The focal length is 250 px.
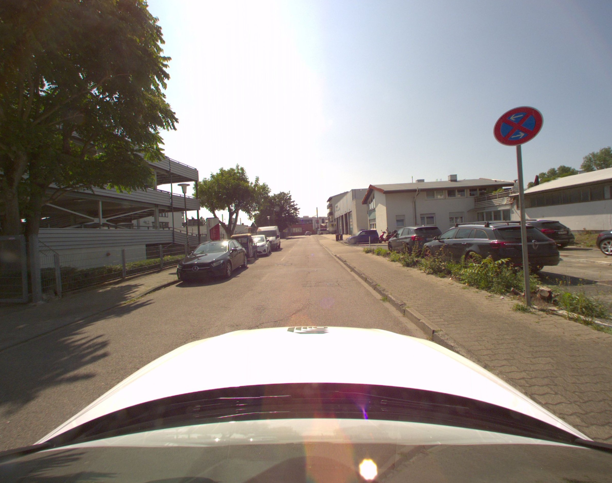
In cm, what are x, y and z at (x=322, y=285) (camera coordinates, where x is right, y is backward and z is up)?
(48, -703, -123)

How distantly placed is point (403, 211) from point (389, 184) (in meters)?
5.14

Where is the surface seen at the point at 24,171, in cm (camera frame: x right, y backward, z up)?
(-857, -743, 210)

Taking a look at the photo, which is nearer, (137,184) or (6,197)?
(6,197)

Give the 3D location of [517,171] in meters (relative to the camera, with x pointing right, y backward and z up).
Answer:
(3.46, -4.02, 1.13)

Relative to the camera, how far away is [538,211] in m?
19.8

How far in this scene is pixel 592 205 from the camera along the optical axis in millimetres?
16000

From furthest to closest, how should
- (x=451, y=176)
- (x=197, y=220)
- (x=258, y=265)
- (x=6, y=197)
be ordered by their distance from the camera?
(x=451, y=176) > (x=197, y=220) > (x=258, y=265) > (x=6, y=197)

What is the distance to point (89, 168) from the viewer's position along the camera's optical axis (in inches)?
356

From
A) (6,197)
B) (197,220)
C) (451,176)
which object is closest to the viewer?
(6,197)

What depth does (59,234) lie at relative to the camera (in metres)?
12.8

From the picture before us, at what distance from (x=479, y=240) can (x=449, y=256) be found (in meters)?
1.08

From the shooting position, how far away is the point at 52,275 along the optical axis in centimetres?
718

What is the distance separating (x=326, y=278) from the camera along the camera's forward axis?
8.19 metres

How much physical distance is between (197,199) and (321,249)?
17.0 metres

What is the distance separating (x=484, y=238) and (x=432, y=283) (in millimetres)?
2569

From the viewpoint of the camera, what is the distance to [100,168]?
29.9 feet

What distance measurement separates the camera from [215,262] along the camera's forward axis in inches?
350

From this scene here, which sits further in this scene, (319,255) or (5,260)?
(319,255)

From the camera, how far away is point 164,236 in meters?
20.2

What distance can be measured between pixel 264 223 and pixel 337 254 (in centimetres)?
5078

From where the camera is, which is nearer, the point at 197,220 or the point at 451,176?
the point at 197,220

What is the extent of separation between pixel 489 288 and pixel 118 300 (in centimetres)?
887
